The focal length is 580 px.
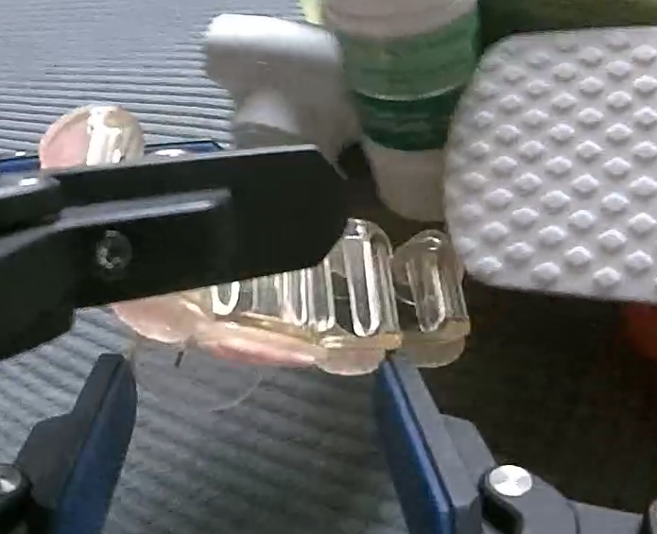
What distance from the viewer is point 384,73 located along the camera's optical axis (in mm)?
140

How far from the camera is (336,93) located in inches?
6.71

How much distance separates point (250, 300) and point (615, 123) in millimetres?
90

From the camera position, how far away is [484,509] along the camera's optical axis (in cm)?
7.8

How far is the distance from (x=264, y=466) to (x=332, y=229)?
0.257 ft

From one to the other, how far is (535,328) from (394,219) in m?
0.058

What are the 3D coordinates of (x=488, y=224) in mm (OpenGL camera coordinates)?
(39, 10, -136)

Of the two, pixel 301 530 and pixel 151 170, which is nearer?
pixel 151 170

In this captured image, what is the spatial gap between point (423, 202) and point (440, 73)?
0.047 metres

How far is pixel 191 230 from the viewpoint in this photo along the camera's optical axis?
0.073 metres

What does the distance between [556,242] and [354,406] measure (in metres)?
0.066

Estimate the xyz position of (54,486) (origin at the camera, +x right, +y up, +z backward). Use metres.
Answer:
(-0.038, -0.032, -0.073)

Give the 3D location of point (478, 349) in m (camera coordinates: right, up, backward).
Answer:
(0.040, -0.022, -0.150)

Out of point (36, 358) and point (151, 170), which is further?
point (36, 358)

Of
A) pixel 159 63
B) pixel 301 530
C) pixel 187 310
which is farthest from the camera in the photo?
pixel 159 63

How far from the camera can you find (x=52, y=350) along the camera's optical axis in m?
0.183

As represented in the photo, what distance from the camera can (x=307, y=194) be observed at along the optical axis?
0.090 metres

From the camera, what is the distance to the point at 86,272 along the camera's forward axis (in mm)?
66

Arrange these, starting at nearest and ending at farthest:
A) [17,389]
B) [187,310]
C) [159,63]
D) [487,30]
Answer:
[187,310]
[487,30]
[17,389]
[159,63]

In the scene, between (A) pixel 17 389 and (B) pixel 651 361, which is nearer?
(B) pixel 651 361

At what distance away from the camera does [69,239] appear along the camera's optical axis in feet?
0.206

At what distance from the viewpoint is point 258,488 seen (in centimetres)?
14.1

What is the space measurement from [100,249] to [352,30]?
9.4 centimetres
